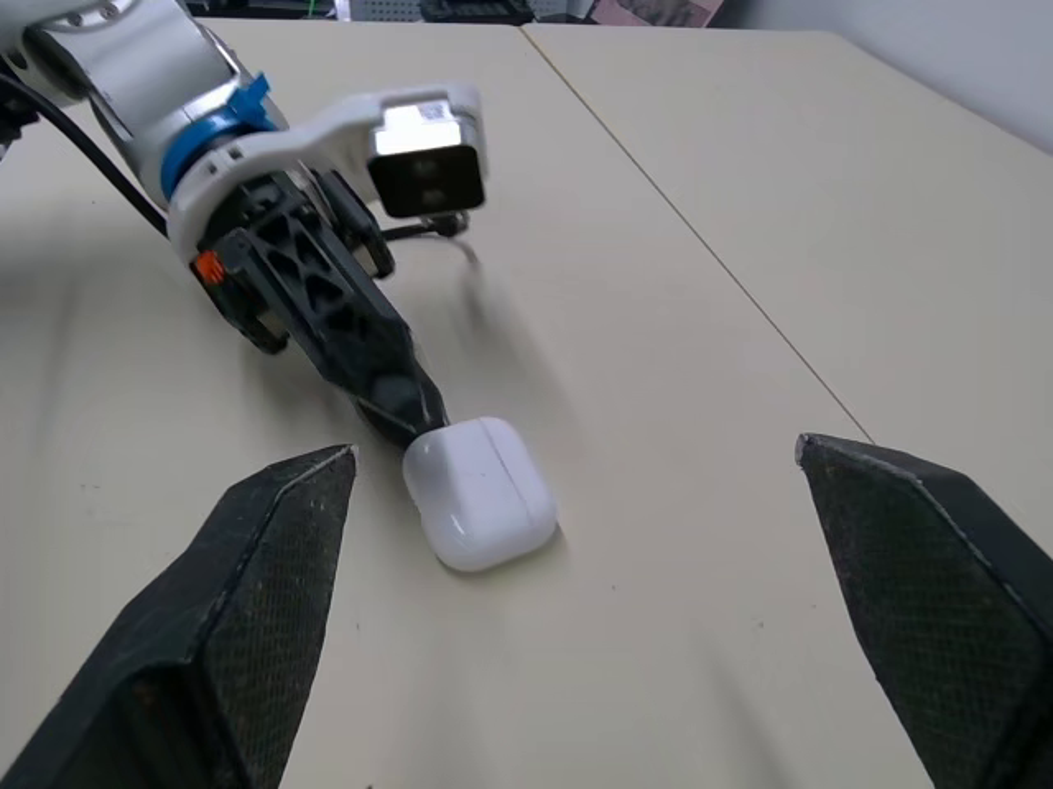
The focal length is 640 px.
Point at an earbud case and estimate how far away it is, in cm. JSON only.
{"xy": [481, 492], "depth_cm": 22.8}
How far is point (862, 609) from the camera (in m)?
0.08
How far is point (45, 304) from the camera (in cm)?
27.6
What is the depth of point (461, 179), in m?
0.23
